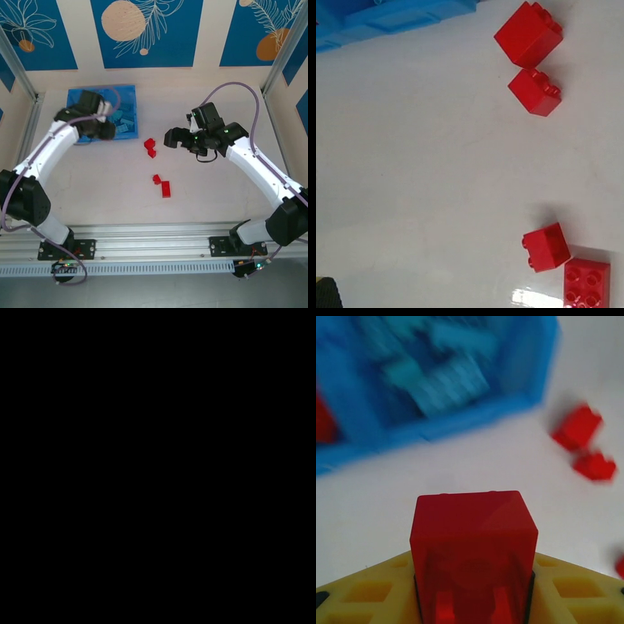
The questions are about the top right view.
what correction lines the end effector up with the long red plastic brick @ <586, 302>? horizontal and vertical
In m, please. Right 0.061 m; down 0.139 m
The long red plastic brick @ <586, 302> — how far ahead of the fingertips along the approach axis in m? 0.126 m
